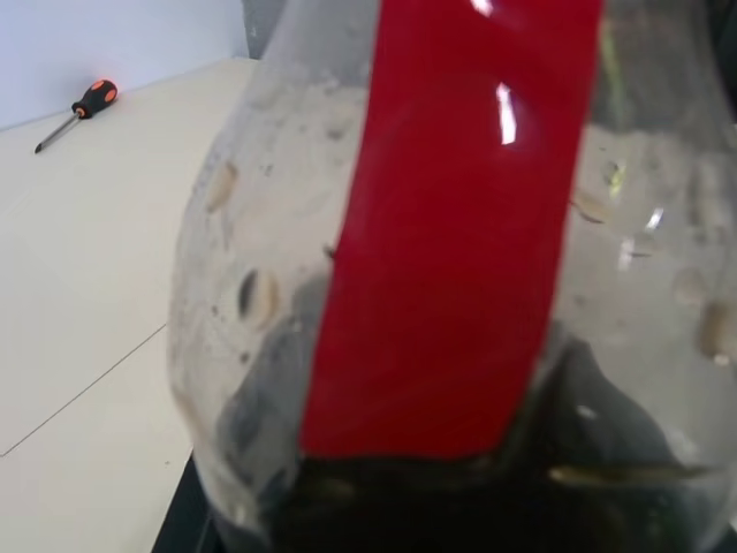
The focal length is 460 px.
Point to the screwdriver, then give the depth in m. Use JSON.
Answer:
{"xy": [75, 112], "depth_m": 0.547}

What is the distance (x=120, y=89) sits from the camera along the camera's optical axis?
0.623 metres

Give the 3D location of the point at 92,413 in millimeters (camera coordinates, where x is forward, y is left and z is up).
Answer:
(218, 133, -65)

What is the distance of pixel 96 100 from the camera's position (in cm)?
55.7

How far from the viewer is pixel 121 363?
243mm

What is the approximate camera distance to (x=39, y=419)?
21.5 centimetres

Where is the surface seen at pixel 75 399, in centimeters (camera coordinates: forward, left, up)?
(22.5, 14.6, -6.0)

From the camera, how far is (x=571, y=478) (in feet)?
0.243

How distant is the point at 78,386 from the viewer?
23.0 centimetres

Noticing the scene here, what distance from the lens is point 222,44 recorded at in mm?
768

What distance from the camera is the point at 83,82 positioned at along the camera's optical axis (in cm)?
59.3
